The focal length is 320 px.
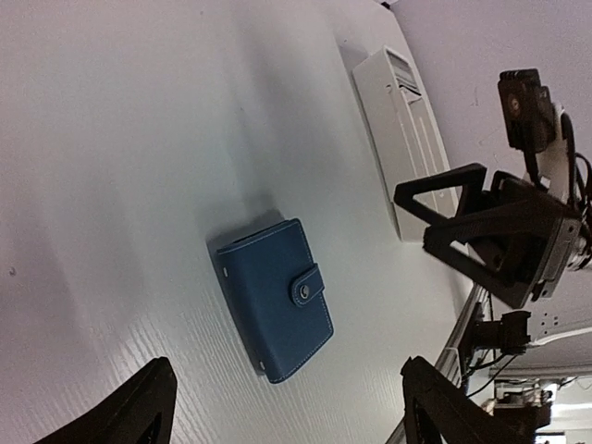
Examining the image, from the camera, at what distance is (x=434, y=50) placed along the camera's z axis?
2.098 feet

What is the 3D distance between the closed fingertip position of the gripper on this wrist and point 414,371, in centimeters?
4.1

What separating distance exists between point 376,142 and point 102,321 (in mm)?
363

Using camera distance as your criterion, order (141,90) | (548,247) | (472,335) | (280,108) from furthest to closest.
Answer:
(472,335) > (280,108) > (141,90) > (548,247)

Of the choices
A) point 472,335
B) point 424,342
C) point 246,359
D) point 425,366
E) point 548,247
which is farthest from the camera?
point 472,335

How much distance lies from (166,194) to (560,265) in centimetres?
26.4

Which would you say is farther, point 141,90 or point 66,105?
point 141,90

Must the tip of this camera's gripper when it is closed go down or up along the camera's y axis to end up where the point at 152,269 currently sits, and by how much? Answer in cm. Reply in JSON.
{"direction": "up", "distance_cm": 2.1}

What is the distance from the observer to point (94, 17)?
0.535 ft

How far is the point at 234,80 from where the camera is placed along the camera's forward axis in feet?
0.810

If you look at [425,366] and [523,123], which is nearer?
[425,366]

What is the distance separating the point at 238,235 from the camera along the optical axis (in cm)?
22.5

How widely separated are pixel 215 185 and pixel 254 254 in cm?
5.6

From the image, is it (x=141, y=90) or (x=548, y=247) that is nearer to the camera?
(x=548, y=247)

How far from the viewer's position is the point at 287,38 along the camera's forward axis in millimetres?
310

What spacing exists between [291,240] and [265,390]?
119 mm

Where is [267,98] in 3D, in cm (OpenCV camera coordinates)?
(-1.8, -10.7, 27.1)

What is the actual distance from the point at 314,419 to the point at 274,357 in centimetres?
10.0

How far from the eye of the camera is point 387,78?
359mm

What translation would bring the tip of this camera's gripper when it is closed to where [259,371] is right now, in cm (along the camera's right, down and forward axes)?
(-2.0, 6.2, 12.2)

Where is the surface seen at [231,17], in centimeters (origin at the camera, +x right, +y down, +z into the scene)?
(-5.3, -19.1, 25.7)

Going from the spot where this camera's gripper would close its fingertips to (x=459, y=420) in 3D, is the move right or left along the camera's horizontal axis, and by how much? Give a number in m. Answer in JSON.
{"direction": "right", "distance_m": 0.040}

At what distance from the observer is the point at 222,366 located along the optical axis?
19.5 centimetres

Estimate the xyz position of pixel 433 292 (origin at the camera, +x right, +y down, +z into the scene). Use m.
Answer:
(0.239, 0.125, 0.470)

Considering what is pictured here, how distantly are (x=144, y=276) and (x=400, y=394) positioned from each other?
1.183 ft

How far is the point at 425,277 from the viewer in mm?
450

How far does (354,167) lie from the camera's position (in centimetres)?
35.3
